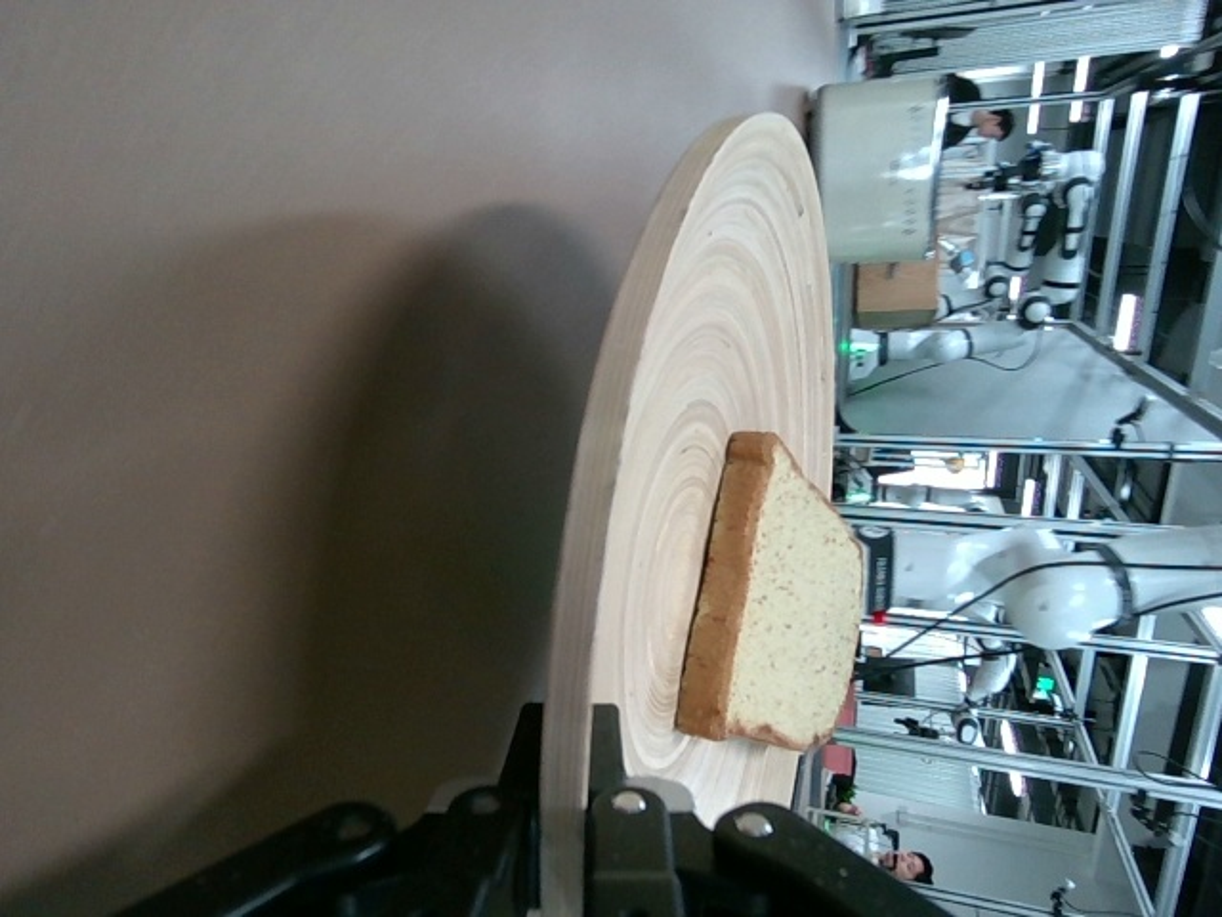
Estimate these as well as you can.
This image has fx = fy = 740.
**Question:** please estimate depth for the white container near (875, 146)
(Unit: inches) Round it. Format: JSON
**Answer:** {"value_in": 39}

